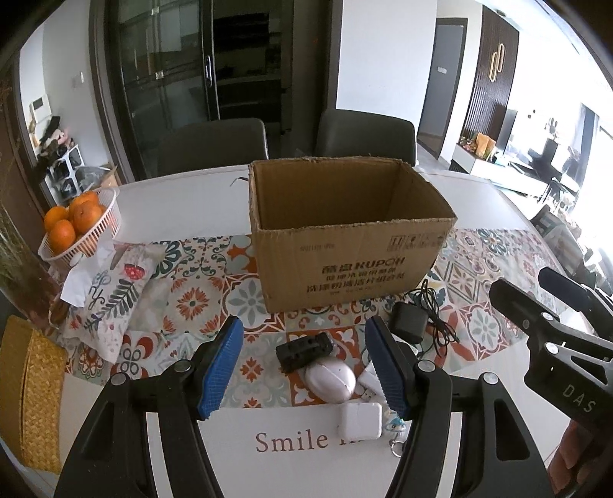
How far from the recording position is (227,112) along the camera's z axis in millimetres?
2611

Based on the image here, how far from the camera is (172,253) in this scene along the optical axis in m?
0.384

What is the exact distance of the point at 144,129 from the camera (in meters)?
1.172

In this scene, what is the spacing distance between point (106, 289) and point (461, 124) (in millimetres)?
3105

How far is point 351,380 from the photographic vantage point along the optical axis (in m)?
0.236

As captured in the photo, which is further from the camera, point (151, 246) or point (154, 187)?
point (154, 187)

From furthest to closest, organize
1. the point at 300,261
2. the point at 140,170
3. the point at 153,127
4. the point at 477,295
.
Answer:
1. the point at 140,170
2. the point at 153,127
3. the point at 477,295
4. the point at 300,261

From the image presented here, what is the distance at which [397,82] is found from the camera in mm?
1050

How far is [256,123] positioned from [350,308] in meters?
0.574

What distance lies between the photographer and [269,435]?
8.26 inches

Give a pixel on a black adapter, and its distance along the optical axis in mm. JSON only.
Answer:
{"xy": [408, 322], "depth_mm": 279}

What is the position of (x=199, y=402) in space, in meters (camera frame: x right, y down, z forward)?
(-0.034, 0.045, 0.060)

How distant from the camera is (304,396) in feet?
0.798

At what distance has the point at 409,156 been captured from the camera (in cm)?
75.6

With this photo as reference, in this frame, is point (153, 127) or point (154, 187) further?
point (153, 127)

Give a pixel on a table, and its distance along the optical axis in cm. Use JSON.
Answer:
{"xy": [184, 199], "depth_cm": 49.7}

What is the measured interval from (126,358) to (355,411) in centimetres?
31.6

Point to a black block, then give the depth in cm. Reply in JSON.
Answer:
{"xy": [305, 351], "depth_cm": 25.2}

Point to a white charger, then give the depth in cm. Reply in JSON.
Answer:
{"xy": [362, 420], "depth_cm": 20.1}

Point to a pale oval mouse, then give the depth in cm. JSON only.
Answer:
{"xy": [331, 379], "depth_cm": 23.2}

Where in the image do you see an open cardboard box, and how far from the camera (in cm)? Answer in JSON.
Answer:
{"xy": [345, 245], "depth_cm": 22.5}

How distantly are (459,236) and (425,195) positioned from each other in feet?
0.784

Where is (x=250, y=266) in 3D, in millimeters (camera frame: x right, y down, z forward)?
(-84, 10, 367)
